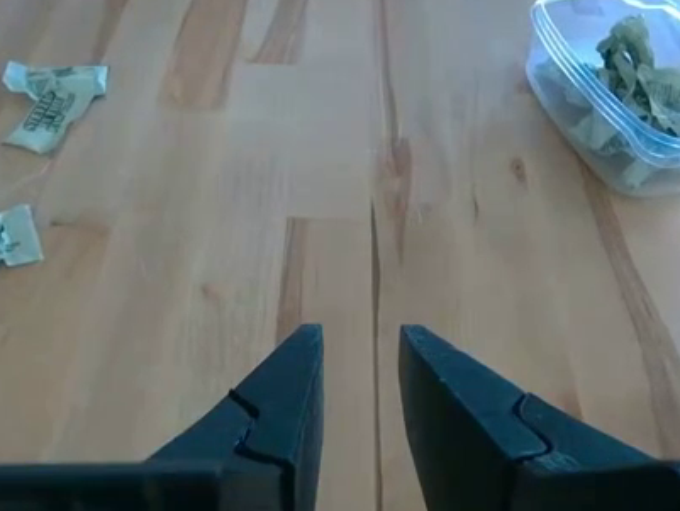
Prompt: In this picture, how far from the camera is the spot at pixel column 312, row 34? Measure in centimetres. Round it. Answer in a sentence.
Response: In camera coordinates, the spot at pixel column 312, row 34 has a depth of 38 cm.

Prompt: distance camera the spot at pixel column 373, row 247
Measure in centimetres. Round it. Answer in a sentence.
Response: The range from the camera to the spot at pixel column 373, row 247 is 28 cm.

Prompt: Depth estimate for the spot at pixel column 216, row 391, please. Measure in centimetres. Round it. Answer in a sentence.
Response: The range from the camera to the spot at pixel column 216, row 391 is 23 cm.

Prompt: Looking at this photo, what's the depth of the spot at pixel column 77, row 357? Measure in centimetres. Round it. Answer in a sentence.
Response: The spot at pixel column 77, row 357 has a depth from the camera of 23 cm.

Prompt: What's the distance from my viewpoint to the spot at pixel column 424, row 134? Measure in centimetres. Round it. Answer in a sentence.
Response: The camera is separated from the spot at pixel column 424, row 134 by 33 cm.

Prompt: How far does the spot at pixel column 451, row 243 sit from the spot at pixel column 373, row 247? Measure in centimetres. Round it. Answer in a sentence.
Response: The distance from the spot at pixel column 373, row 247 to the spot at pixel column 451, row 243 is 4 cm.

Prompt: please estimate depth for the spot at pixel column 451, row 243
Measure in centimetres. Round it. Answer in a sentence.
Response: The spot at pixel column 451, row 243 sits 28 cm from the camera.

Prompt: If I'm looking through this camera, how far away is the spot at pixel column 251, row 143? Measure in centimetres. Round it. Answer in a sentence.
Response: The camera is separated from the spot at pixel column 251, row 143 by 31 cm.

